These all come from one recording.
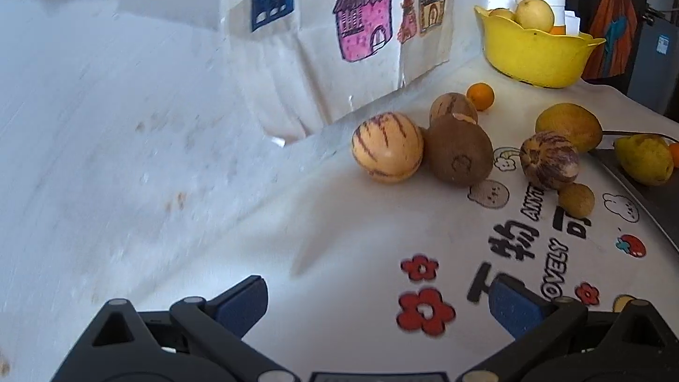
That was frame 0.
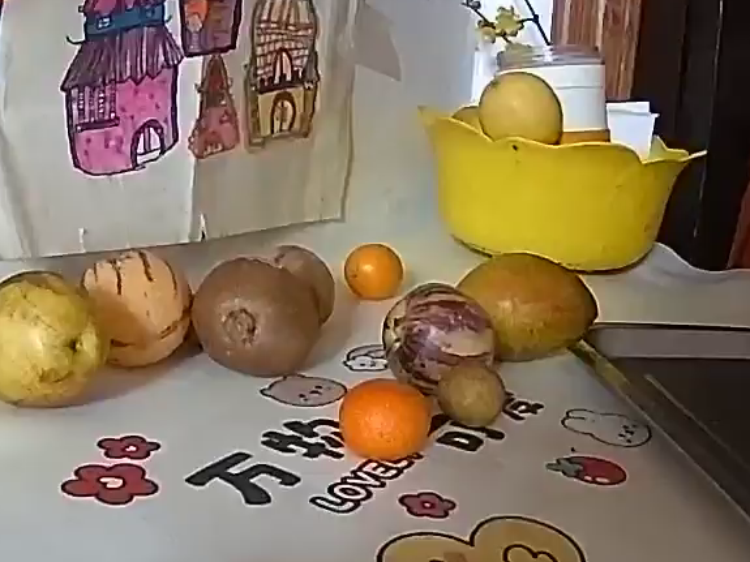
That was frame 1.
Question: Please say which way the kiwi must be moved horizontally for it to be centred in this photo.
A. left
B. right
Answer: B.

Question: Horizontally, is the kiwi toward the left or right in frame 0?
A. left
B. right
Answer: B.

